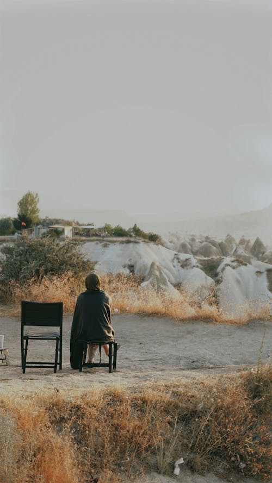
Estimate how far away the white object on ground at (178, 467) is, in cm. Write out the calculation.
Endpoints: (181, 457), (174, 475)
Actual size ≈ 13.9 cm
Size in the image = sqrt((181 - 174)^2 + (475 - 457)^2) = 19 px
Focal length ≈ 500 px
Depth = focal length * actual size / size in the image = 500 * 13.9 / 19 = 365.8 cm
